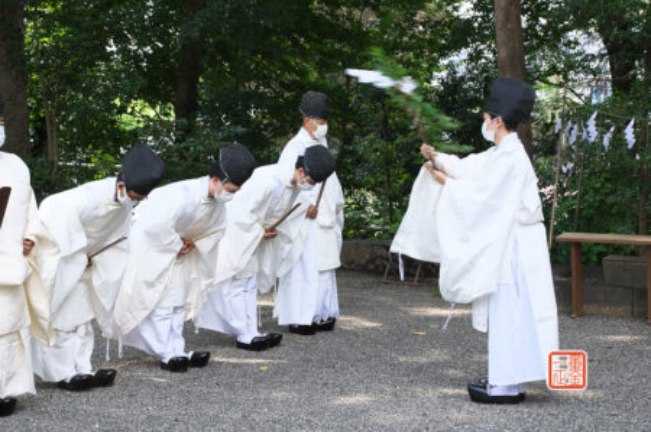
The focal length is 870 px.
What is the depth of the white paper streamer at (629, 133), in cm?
985.2
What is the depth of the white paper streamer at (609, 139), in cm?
1064.1
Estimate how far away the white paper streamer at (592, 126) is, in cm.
1049.6
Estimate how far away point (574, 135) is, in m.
11.070
